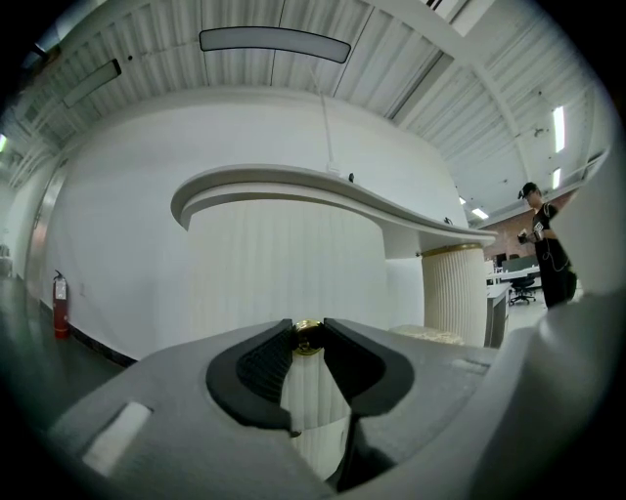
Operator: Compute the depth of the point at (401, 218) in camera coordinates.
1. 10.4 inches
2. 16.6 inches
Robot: 1.
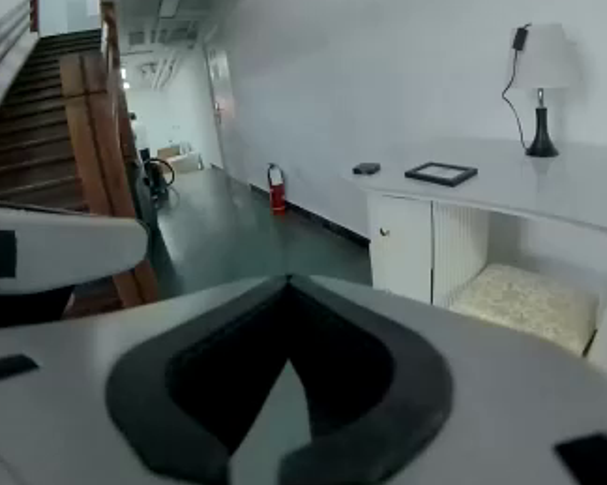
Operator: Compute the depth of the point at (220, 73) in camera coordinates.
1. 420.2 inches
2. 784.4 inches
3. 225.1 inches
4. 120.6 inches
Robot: 4.
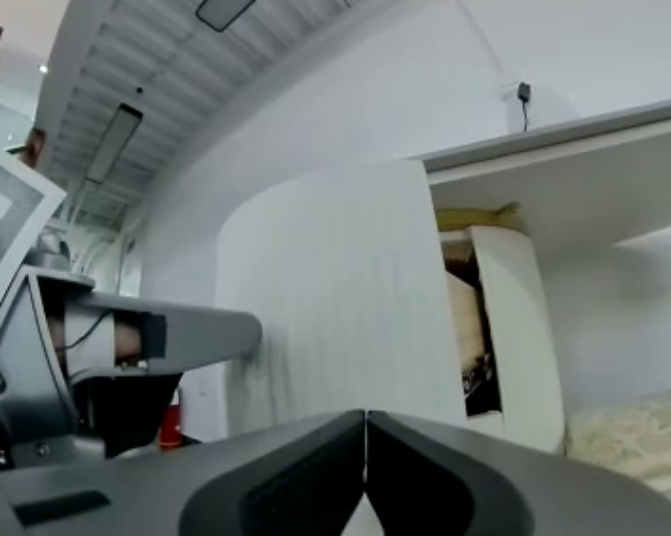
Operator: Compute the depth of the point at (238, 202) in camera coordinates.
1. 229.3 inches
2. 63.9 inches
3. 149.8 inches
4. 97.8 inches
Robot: 2.
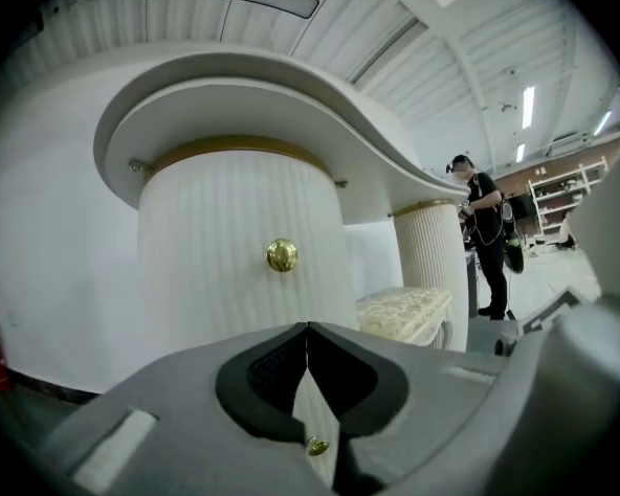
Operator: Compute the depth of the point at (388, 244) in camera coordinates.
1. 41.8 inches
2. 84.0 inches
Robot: 1.
